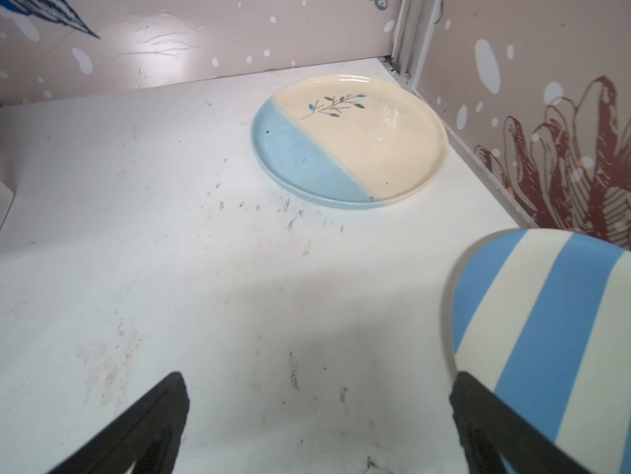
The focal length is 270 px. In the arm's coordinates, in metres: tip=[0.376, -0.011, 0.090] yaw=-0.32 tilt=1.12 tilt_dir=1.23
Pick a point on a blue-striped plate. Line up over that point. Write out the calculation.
Blue-striped plate: at (577, 328)
Going straight down, the gripper lands at: (312, 414)
Gap right in the image ~ 0.186 m
Gap up in the image ~ 0.049 m
Image right, in the arm's axes = (cos(yaw), sin(yaw)) = (cos(-0.32), sin(-0.32)) = (0.949, -0.315)
Image up, in the arm's axes = (-sin(yaw), cos(yaw)) = (0.315, 0.949)
Move = gap right * image right + gap up * image up = 0.186 * (0.949, -0.315) + 0.049 * (0.315, 0.949) = (0.192, -0.012) m
New position = tip + move = (0.376, -0.011) + (0.192, -0.012) = (0.568, -0.023) m
Distance to move = sqrt(0.192**2 + (-0.012)**2) = 0.192 m
Lined up before moving (within 0.02 m)? 0.192 >= 0.02, so no
